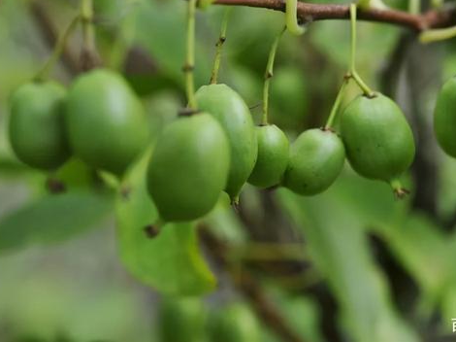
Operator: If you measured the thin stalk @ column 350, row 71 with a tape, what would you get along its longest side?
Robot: 2.5 cm.
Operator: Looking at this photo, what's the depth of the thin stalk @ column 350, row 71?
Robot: 24.6 cm.
